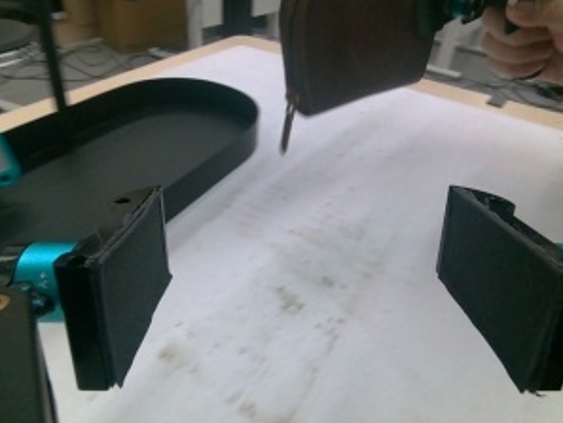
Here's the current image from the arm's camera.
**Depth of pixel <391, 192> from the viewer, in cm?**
About 35.2 cm from the camera.

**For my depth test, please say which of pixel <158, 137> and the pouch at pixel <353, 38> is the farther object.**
Pixel <158, 137>, I'd say.

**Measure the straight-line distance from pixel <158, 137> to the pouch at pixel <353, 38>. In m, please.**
~0.231 m

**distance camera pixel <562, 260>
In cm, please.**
I'd say 7.1 cm.

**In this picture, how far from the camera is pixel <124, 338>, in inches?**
About 3.1 in from the camera.

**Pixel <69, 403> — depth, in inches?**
I'd estimate 7.4 in.

